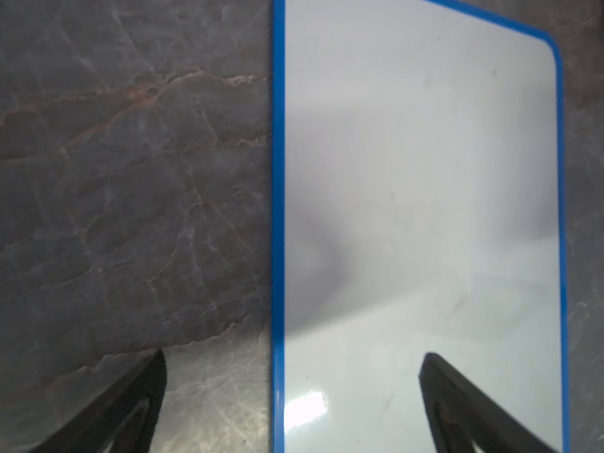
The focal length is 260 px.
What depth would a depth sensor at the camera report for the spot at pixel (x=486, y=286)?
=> ~167 millimeters
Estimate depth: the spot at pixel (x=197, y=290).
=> ~111 millimeters
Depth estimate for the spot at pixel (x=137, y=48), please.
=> ~103 millimeters
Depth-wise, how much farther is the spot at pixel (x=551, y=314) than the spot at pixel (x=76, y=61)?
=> ~93 millimeters
